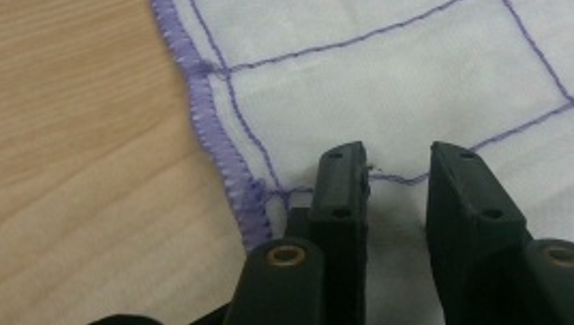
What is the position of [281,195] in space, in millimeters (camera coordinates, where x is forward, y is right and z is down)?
(102, -1, 7)

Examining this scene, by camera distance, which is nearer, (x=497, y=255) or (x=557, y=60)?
(x=497, y=255)

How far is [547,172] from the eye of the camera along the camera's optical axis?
11.2 cm

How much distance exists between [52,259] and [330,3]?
105 mm

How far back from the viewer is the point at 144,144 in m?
0.130

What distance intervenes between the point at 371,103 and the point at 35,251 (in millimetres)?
91

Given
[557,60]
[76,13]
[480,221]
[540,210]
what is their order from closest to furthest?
[480,221]
[540,210]
[557,60]
[76,13]

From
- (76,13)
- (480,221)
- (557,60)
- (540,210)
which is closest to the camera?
(480,221)

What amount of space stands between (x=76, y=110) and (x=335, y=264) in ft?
0.315

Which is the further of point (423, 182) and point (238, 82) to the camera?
point (238, 82)

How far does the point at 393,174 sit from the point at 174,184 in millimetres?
56

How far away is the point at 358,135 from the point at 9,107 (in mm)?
97

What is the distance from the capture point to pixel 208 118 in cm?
13.1

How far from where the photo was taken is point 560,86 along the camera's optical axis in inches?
4.87

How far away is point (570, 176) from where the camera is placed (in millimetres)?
110

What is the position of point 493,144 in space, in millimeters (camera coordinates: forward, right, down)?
(117, 55, -5)

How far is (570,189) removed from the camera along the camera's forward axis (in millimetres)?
109

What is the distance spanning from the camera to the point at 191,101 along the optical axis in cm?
13.5

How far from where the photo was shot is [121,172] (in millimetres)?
126

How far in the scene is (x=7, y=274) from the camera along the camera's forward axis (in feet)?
0.383

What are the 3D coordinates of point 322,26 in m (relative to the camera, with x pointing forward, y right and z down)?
(0.143, 0.011, -0.042)

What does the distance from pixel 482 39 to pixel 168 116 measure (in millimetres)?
95

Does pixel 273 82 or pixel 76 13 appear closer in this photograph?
pixel 273 82
